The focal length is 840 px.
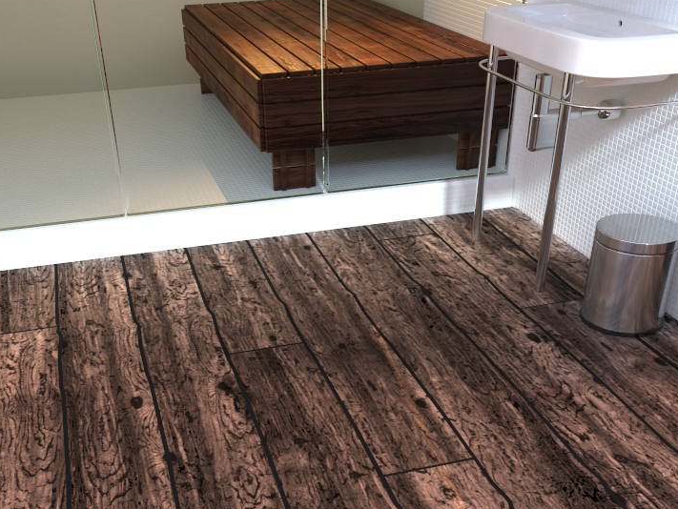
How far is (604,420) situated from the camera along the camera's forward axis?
1938 mm

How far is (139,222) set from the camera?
9.06 ft

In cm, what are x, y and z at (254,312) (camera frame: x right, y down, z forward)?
(-25, 17, 242)

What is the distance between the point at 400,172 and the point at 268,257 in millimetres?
586

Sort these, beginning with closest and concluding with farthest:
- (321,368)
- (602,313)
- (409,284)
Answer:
1. (321,368)
2. (602,313)
3. (409,284)

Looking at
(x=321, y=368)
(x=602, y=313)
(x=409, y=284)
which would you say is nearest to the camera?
(x=321, y=368)

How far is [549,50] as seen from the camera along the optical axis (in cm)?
218

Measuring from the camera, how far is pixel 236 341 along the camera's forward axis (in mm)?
2270

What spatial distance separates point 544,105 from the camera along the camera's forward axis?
7.86ft

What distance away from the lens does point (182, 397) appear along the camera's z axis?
2028 millimetres

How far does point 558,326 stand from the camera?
2.34 meters

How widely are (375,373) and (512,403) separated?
1.14ft

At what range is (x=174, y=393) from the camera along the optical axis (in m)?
2.04

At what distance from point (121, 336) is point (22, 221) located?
0.65 meters

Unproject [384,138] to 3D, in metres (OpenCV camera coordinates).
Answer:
(0.16, -0.39, 2.93)

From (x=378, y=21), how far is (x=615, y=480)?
1631 mm

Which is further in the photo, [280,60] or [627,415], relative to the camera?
[280,60]

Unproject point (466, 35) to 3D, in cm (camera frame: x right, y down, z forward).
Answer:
(42, -72, 286)

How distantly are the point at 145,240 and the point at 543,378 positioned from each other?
54.7 inches

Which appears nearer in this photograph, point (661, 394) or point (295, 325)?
point (661, 394)

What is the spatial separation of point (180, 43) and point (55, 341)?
3.20ft

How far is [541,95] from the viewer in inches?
88.0

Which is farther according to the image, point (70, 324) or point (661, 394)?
point (70, 324)
